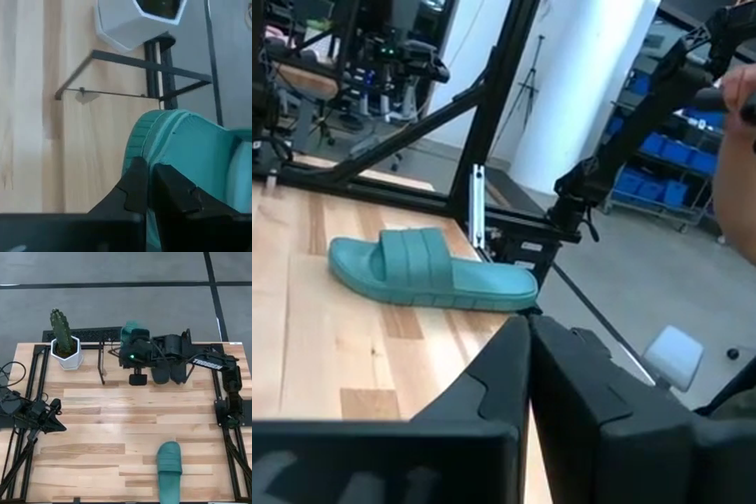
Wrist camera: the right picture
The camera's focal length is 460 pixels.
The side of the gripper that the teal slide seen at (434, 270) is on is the left.
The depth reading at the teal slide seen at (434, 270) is 516 mm.
